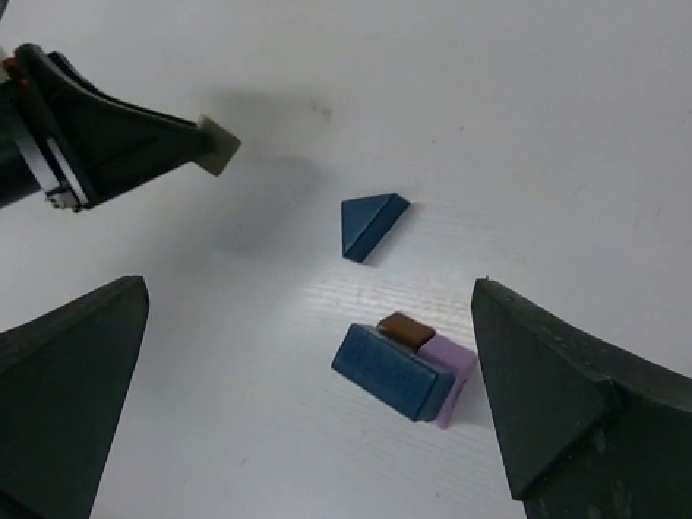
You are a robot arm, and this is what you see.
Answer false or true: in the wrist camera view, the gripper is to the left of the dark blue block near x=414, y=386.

true

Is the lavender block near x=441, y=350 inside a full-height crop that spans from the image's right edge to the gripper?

yes

